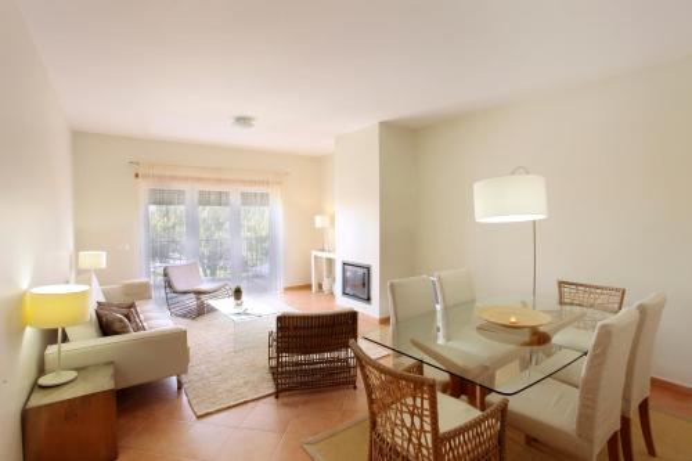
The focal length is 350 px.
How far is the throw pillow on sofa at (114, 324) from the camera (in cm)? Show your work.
Edge pixels: (98, 323), (130, 323)
Actual size ≈ 24.0 cm
Size in pixels = 130 - 98 = 32 px
Depth = focal length · actual size / size in pixels = 350 · 24.0 / 32 = 262.5 cm
